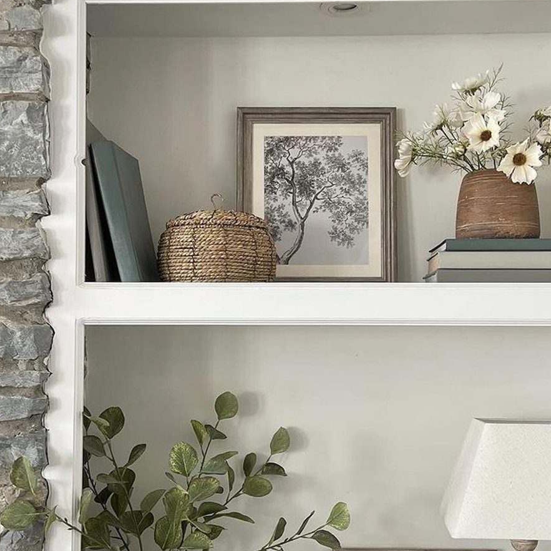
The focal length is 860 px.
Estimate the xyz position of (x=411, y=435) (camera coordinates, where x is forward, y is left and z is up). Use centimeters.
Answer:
(176, -28, -33)

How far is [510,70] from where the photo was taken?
6.01ft

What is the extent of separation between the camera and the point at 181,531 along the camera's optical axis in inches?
60.2

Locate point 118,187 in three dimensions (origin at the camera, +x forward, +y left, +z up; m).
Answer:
(1.56, 0.28, 0.16)

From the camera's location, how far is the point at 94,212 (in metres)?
1.55

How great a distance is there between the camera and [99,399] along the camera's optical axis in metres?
1.77

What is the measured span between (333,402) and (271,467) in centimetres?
21

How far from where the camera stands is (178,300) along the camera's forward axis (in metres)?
1.48

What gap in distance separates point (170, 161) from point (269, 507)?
2.45ft

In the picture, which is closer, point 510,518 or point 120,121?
point 510,518

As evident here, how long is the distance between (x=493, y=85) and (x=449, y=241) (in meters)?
0.45

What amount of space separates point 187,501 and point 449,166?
870 millimetres

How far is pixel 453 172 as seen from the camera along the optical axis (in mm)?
1822

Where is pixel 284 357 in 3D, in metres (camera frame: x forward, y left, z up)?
(1.77, -0.02, -0.17)

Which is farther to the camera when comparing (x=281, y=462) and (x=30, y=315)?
(x=281, y=462)

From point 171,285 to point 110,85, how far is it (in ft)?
1.86

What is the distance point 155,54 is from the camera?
1839 millimetres

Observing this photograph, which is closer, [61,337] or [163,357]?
[61,337]

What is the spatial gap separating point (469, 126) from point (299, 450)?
0.71m

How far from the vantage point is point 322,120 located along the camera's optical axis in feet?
5.87

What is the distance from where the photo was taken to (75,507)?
144 centimetres
